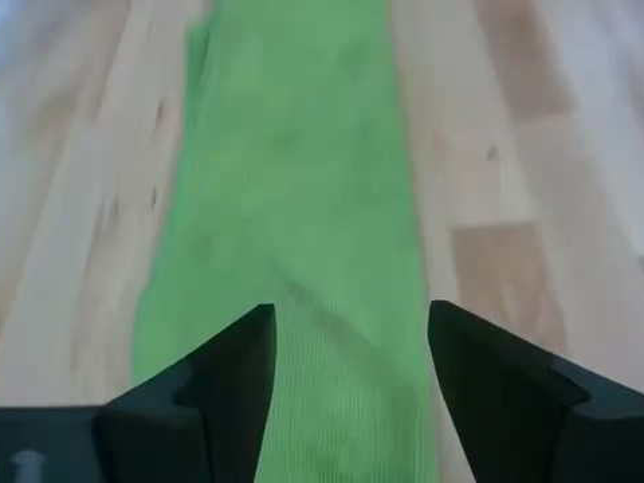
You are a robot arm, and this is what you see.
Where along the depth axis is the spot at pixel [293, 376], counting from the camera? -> Roughly 21.5 cm.
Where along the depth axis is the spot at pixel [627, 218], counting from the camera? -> Roughly 23.4 cm.
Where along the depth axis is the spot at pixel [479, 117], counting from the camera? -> Roughly 27.8 cm.
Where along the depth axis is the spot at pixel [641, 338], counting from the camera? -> Roughly 20.4 cm.
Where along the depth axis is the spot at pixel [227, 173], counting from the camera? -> Roughly 28.1 cm.
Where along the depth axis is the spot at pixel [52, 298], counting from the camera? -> Roughly 25.2 cm.
